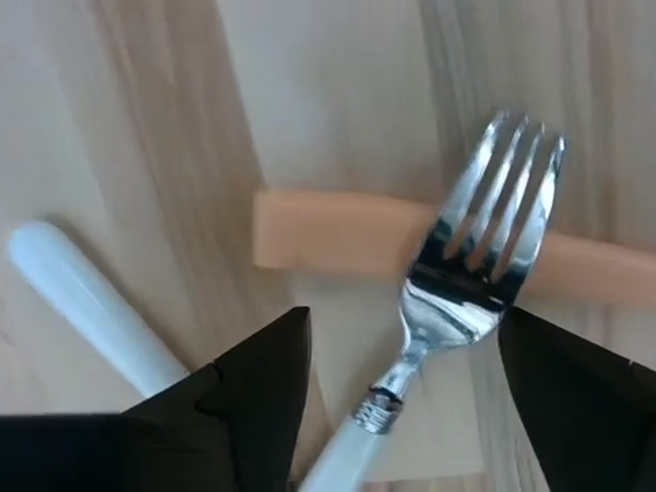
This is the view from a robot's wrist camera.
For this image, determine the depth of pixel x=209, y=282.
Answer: roughly 123 mm
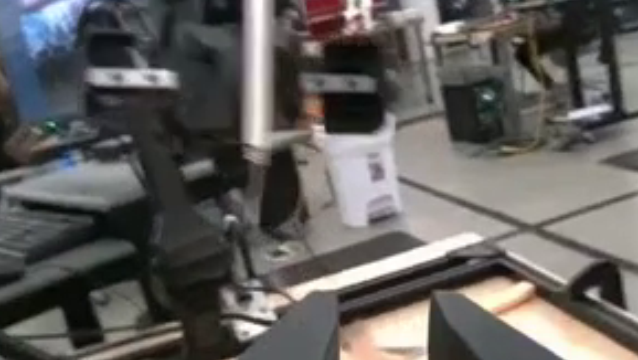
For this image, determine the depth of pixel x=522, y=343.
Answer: roughly 84 mm
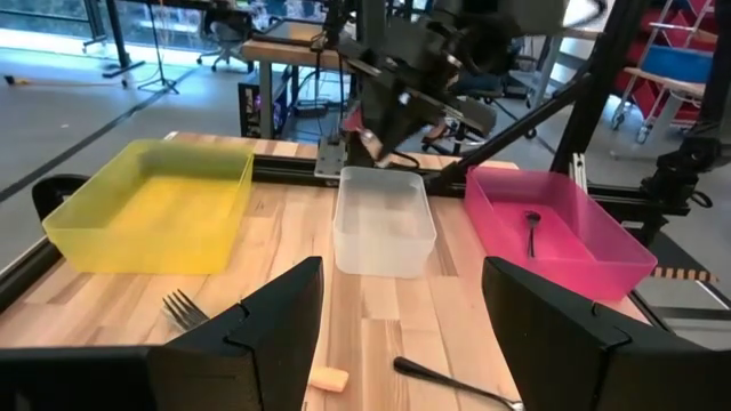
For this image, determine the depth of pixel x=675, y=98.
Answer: roughly 3166 mm
